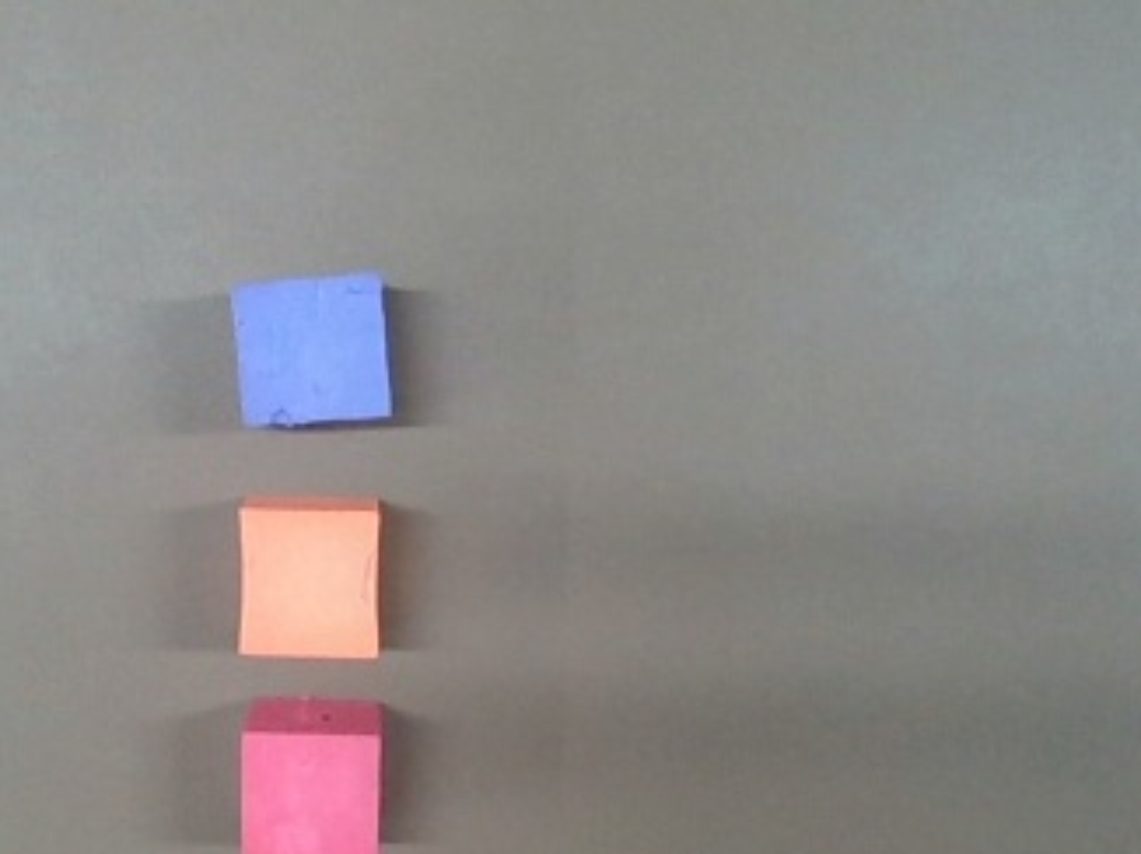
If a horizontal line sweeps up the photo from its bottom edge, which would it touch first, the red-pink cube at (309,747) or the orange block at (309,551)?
the red-pink cube
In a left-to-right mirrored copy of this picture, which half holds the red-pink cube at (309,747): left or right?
right
